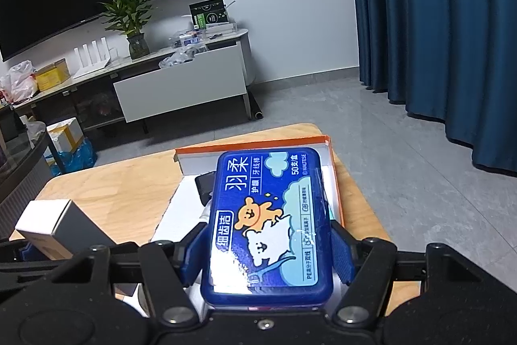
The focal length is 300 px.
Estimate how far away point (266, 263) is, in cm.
11.5
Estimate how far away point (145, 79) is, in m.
1.227
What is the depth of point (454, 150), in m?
1.036
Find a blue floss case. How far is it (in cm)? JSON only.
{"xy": [269, 256], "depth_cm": 11.7}
